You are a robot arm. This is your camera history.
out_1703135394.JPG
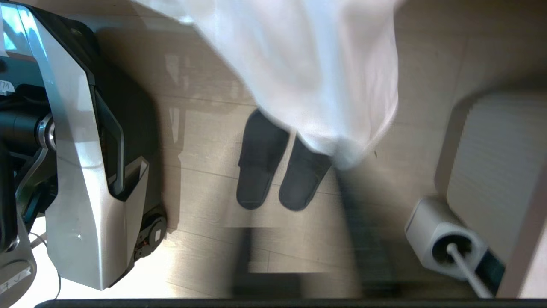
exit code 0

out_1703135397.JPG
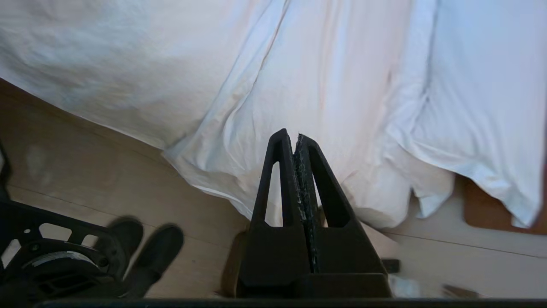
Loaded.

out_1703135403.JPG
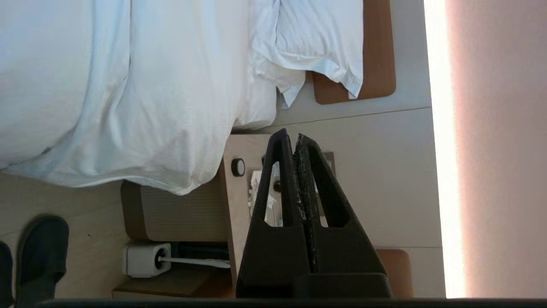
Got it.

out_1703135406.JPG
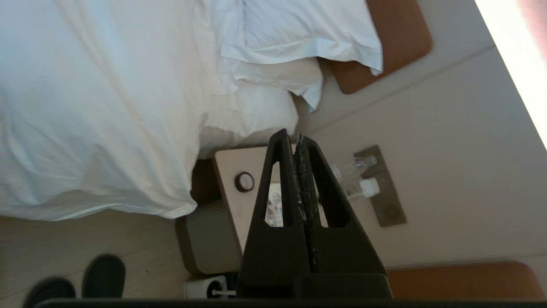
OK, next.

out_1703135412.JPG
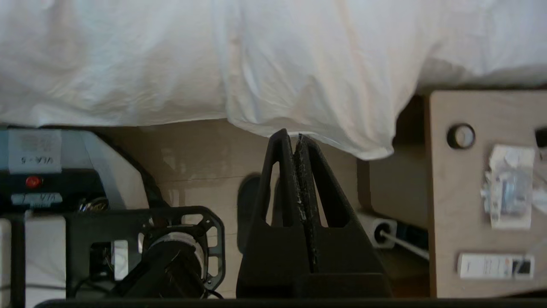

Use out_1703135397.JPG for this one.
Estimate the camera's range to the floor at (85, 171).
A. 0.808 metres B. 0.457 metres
A
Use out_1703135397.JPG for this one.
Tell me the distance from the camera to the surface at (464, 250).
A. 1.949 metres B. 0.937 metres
B
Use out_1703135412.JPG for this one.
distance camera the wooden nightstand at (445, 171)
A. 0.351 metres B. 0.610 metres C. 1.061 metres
B
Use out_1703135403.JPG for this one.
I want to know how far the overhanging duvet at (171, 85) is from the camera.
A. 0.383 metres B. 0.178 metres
A
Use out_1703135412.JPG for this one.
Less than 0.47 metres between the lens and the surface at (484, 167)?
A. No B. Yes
A
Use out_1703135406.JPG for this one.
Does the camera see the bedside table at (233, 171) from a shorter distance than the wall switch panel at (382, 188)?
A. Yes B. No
A
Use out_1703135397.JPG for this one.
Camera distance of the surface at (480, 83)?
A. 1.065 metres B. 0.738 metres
B
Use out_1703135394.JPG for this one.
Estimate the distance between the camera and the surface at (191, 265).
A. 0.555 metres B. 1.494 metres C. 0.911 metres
C
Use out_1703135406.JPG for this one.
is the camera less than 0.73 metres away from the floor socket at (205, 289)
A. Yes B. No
B
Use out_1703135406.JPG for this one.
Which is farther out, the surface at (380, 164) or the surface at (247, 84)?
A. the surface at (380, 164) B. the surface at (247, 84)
A
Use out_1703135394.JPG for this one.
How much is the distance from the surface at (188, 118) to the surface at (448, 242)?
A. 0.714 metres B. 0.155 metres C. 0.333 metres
A
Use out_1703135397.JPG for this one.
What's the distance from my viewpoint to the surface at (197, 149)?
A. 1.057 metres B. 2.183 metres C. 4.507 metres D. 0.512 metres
D
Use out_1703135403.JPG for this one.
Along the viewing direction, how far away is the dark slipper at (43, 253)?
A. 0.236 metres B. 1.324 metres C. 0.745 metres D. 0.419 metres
C
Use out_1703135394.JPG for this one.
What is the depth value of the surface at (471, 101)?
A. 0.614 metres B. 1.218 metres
A
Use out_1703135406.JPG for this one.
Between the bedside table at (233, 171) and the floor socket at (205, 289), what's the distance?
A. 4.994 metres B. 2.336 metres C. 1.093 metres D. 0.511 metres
D
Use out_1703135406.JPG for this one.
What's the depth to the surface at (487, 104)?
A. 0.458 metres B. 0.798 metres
B
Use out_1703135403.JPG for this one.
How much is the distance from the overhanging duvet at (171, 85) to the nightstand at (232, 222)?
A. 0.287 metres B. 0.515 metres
B
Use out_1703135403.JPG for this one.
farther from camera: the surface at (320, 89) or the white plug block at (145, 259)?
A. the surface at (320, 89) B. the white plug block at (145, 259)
A
